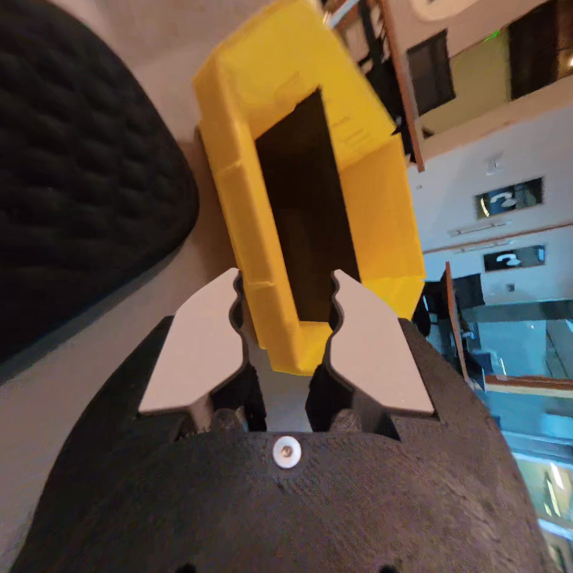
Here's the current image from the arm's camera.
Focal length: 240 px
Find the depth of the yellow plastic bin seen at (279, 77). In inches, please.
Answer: 6.5 in
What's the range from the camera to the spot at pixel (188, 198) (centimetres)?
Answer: 14.7 cm
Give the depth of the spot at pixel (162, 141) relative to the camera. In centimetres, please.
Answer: 13.9 cm
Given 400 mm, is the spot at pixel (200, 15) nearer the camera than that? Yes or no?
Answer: yes
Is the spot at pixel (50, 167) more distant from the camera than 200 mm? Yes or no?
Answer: no
